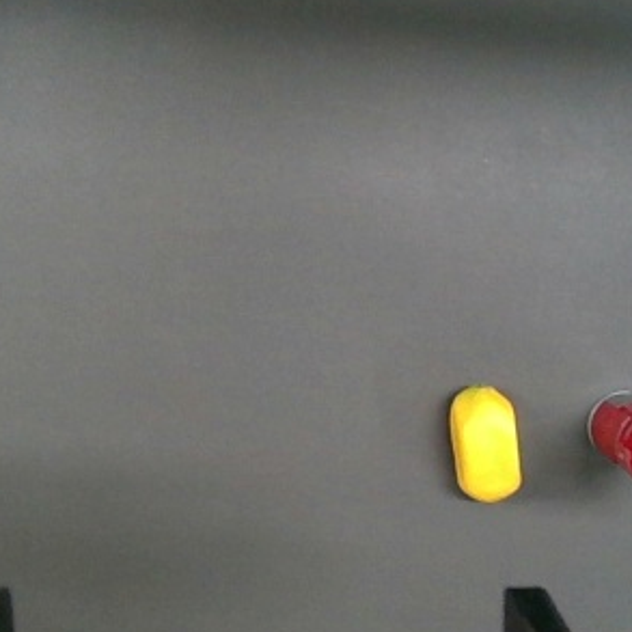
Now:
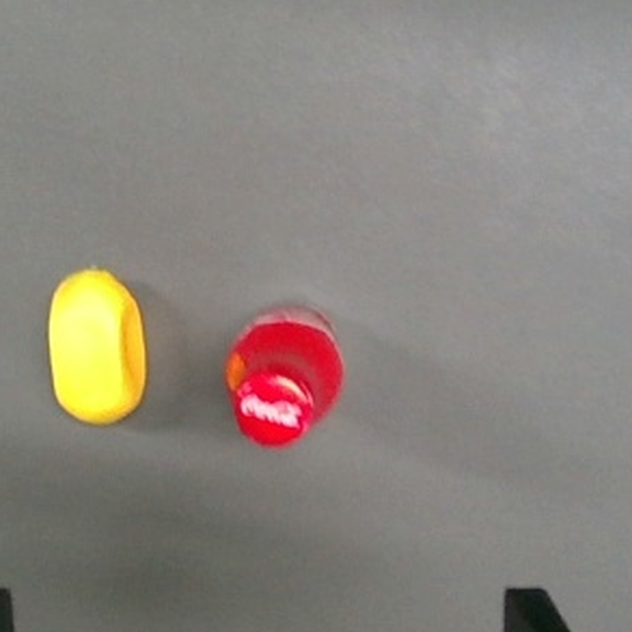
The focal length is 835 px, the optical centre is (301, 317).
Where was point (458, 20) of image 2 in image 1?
out of view
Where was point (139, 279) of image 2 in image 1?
[503, 387]
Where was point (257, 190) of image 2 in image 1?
[589, 310]
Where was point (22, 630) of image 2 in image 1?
out of view
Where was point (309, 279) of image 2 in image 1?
out of view
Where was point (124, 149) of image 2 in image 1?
[484, 288]
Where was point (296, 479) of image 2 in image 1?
[630, 527]
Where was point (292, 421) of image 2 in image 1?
out of view
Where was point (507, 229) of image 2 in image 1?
out of view
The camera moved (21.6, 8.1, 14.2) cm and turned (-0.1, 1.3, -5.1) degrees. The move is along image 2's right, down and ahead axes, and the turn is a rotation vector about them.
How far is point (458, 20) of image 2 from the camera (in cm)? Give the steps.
Same point in image 1: out of view, so can't triangulate
Depth by eye ≈ 44.9 cm
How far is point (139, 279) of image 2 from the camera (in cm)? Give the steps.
Same point in image 1: (503, 387)
Lens distortion: small
Without the rotation = (503, 387) rotated by (0.1, -1.3, 5.1) degrees = (476, 402)
Shift in x = 476 - 139 = 337 px
Pixels from centre = 476 - 301 = 175 px
Depth = (focal length × move right - pixels from centre × move ahead) / shift = (835 × 21.6 - 175 × 14.2) / 337 = (18036 - 2485) / 337 = 15551 / 337 = 46.1 cm
